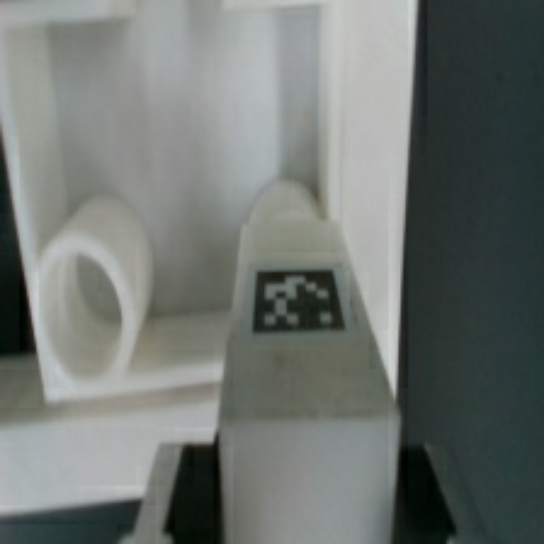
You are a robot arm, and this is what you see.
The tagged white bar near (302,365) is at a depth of 73mm.
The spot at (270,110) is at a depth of 143mm.
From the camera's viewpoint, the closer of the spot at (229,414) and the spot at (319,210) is the spot at (229,414).
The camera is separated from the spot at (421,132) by 147mm.
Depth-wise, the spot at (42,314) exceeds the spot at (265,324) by 46mm.
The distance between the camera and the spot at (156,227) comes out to 149mm.
